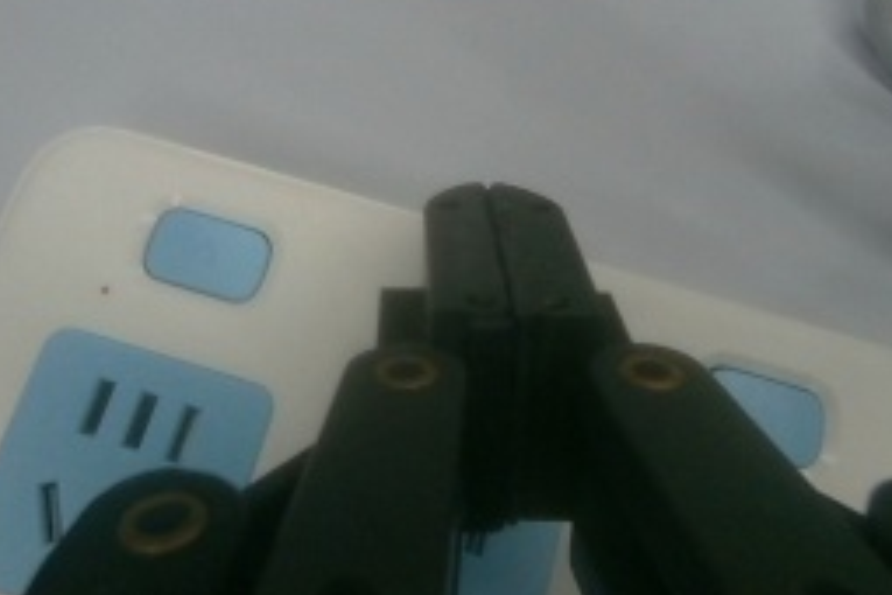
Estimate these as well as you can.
Q1. I'm curious how wide the small blue button @ column 204, row 250 is. Report lengths in m. Answer in a sentence.
A1. The breadth of the small blue button @ column 204, row 250 is about 0.011 m.

Q2. How long is the small blue button @ column 204, row 250? Report lengths in m. Answer in a sentence.
A2. Measured end to end, the small blue button @ column 204, row 250 is approximately 0.018 m.

Q3. Any idea how far the small blue button @ column 204, row 250 is from the power strip @ column 166, row 316? Report lengths in m. Answer in a sentence.
A3. From the small blue button @ column 204, row 250 to the power strip @ column 166, row 316 it is 0.011 m.

